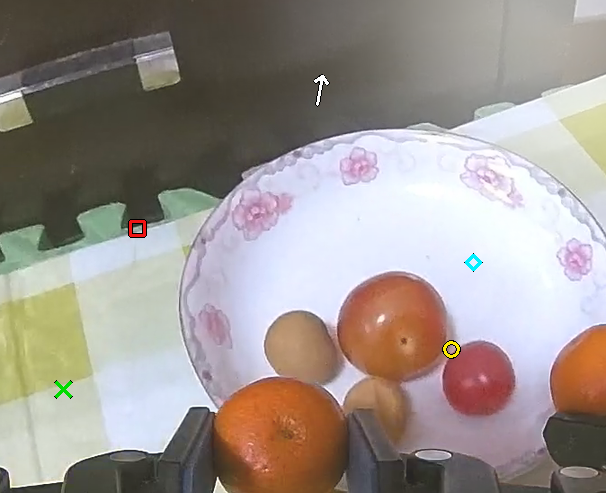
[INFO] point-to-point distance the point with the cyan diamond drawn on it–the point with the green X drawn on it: 19 centimetres
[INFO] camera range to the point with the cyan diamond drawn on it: 30 centimetres
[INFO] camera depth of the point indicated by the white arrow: 34 centimetres
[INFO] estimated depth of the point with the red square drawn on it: 34 centimetres
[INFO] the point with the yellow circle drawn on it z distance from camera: 28 centimetres
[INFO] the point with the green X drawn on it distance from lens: 28 centimetres
